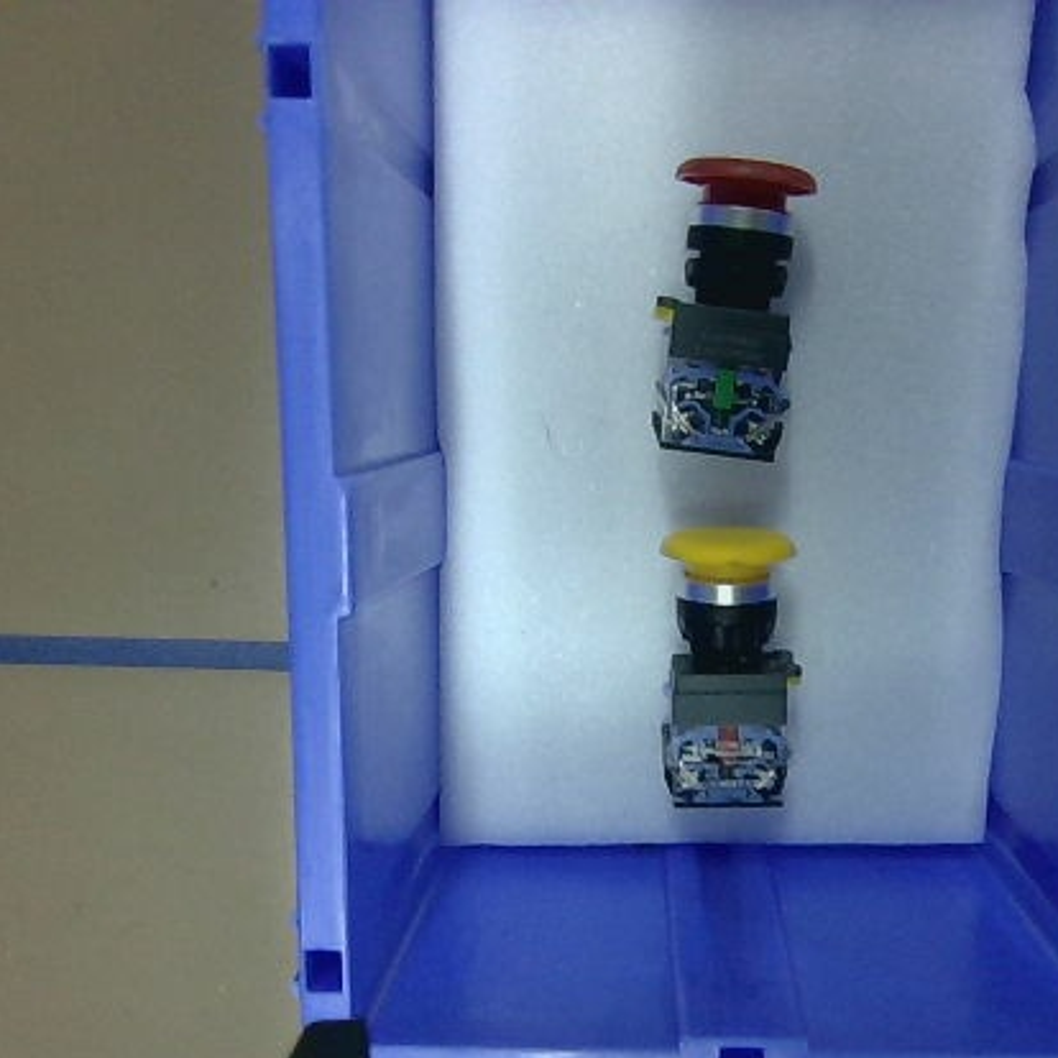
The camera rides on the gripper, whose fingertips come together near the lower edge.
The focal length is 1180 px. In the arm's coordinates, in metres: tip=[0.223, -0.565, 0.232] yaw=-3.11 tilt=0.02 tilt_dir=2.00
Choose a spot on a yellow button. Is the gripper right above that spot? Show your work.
Yellow button: at (721, 555)
Spot straight below the gripper: (694, 737)
Offset right in the image ≈ 0.009 m
Offset up in the image ≈ 0.053 m
Image right, in the arm's axes = (cos(yaw), sin(yaw)) = (cos(-3.11), sin(-3.11)) = (-1.000, -0.032)
Image up, in the arm's axes = (-sin(yaw), cos(yaw)) = (0.032, -1.000)
Move = offset right × image right + offset up × image up = 0.009 × (-1.000, -0.032) + 0.053 × (0.032, -1.000) = (-0.007, -0.053) m
New position = tip + move = (0.223, -0.565) + (-0.007, -0.053) = (0.216, -0.618) m
Length of the move = √((-0.007)² + (-0.053)²) = 0.053 m
Lined up (within 0.02 m)? 0.053 ≥ 0.02, so no
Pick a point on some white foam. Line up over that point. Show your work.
White foam: at (573, 103)
Spot straight below the gripper: (694, 737)
Offset right in the image ≈ -0.030 m
Offset up in the image ≈ 0.180 m
Image right, in the arm's axes = (cos(yaw), sin(yaw)) = (cos(-3.11), sin(-3.11)) = (-1.000, -0.032)
Image up, in the arm's axes = (-sin(yaw), cos(yaw)) = (0.032, -1.000)
Move = offset right × image right + offset up × image up = -0.030 × (-1.000, -0.032) + 0.180 × (0.032, -1.000) = (0.036, -0.179) m
New position = tip + move = (0.223, -0.565) + (0.036, -0.179) = (0.259, -0.744) m
Length of the move = √(0.036² + (-0.179)²) = 0.183 m
Already lined up (within 0.02 m)? 0.183 ≥ 0.02, so no
